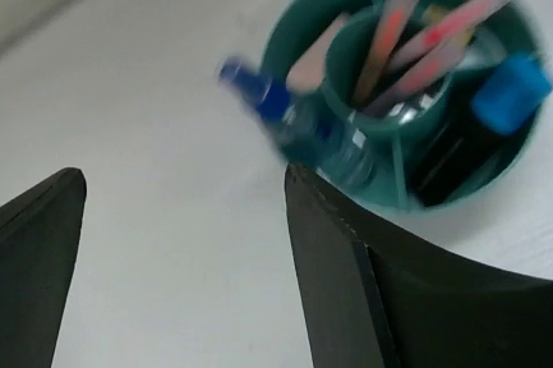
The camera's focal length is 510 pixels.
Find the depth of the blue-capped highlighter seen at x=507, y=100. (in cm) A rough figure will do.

Approximately 25 cm.

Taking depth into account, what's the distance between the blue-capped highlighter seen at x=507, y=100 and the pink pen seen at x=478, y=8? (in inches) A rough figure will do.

Close to 3 in.

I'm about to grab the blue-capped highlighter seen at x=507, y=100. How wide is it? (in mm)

Approximately 25 mm.

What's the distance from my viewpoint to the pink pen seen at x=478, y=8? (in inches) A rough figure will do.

Around 8 in.

